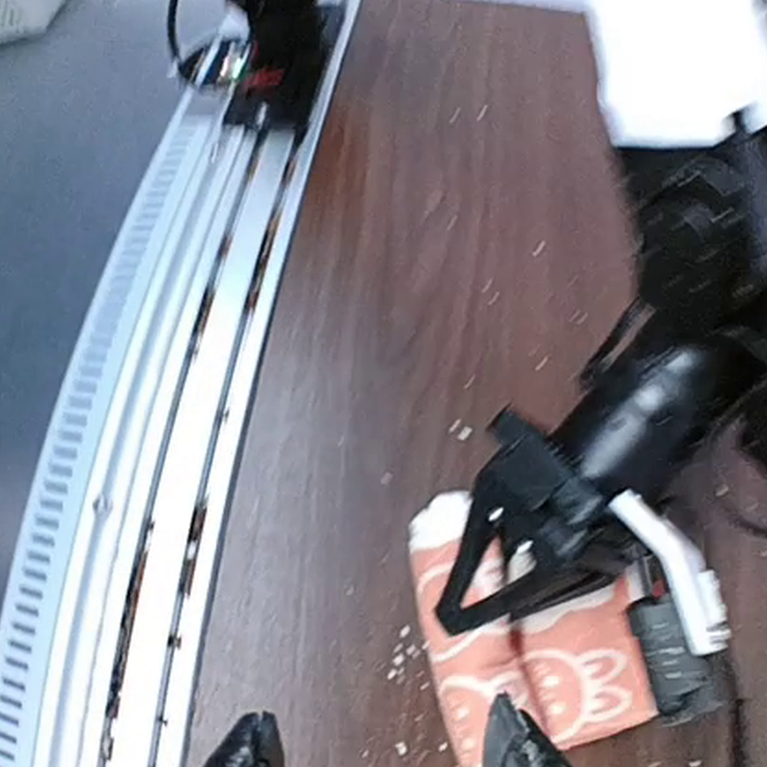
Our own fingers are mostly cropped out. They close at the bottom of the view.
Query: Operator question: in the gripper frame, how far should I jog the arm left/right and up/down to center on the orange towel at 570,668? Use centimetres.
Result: Right: 9.5 cm, then down: 14.6 cm
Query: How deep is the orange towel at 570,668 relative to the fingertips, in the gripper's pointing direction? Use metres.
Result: 0.146 m
